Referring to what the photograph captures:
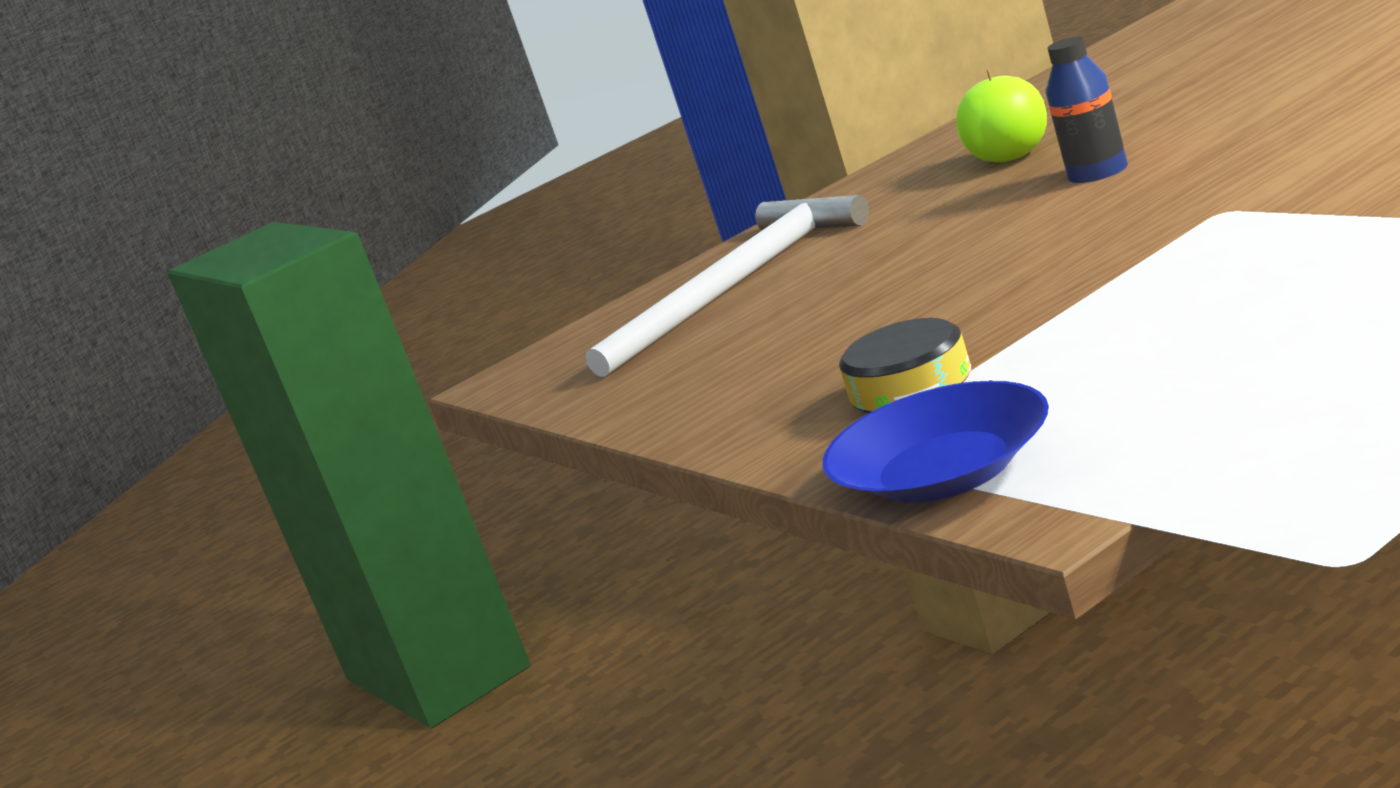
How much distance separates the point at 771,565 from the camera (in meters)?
3.109

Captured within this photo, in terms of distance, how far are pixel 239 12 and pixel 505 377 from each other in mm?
3852

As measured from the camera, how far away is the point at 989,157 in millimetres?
1701

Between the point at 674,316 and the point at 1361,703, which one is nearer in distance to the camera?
the point at 674,316

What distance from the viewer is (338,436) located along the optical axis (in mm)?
2812

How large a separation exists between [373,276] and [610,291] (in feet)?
6.586

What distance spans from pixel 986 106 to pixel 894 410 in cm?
53.9

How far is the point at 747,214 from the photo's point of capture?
396.4cm

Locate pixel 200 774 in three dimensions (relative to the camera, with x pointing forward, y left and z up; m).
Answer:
(3.071, 0.801, -0.610)

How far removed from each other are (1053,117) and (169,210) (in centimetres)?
362.4

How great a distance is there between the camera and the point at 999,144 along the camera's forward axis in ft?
5.524

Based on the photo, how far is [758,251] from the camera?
1647mm

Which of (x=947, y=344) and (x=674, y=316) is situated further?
(x=674, y=316)

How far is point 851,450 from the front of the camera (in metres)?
1.199

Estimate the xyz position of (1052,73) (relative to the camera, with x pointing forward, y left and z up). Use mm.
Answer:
(1577, -290, 264)

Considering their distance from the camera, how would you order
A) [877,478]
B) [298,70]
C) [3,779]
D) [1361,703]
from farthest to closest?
[298,70], [3,779], [1361,703], [877,478]

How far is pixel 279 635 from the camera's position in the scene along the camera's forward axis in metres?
3.482
